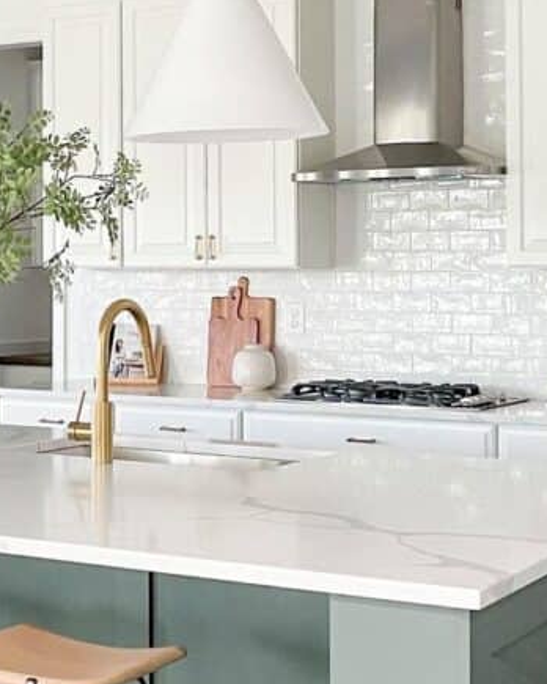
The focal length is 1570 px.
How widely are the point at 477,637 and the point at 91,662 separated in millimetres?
739

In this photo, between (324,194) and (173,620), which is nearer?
(173,620)

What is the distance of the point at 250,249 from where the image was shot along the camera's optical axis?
20.0 feet

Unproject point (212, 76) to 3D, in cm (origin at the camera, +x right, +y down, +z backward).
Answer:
(-12, -51, -307)

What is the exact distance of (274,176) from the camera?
6.05 metres

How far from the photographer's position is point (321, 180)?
5.87 meters

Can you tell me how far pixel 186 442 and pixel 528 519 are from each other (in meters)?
1.93

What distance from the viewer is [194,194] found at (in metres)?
6.20

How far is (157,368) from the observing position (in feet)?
21.5

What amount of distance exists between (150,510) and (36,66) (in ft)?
20.5

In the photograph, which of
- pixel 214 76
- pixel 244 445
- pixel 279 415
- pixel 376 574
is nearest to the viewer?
pixel 376 574

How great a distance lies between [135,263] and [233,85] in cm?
328

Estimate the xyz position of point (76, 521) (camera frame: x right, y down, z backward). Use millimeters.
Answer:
(-368, 335, -2906)

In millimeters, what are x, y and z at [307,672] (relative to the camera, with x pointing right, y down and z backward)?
(68, 664, -3155)

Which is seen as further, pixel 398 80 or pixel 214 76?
pixel 398 80

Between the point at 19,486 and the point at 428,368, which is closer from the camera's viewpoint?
the point at 19,486

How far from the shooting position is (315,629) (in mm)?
3154

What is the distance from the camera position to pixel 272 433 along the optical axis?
18.7 ft

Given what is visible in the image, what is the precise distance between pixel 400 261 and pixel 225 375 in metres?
0.84

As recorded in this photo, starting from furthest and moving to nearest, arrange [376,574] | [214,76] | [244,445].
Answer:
[244,445] → [214,76] → [376,574]

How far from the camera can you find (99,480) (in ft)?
11.4

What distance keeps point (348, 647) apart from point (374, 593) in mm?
144

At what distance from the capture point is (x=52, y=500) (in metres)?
3.18
